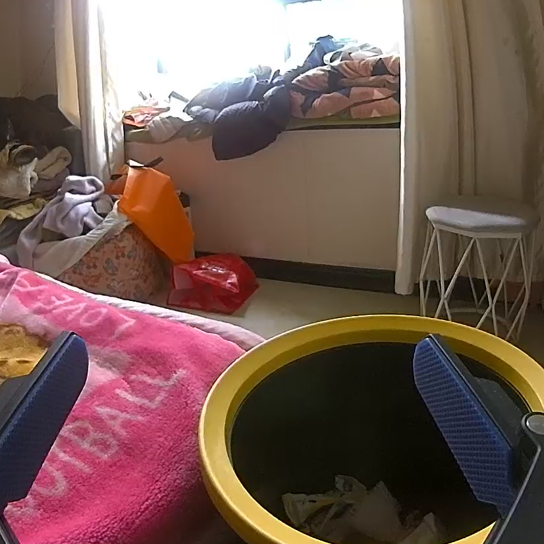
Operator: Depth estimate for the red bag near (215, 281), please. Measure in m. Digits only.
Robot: 1.564
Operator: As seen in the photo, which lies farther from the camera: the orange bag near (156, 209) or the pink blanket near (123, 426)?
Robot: orange bag
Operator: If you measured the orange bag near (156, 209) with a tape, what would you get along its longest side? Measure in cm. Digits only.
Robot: 40.9
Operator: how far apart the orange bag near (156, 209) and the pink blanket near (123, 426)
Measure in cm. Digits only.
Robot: 137.8
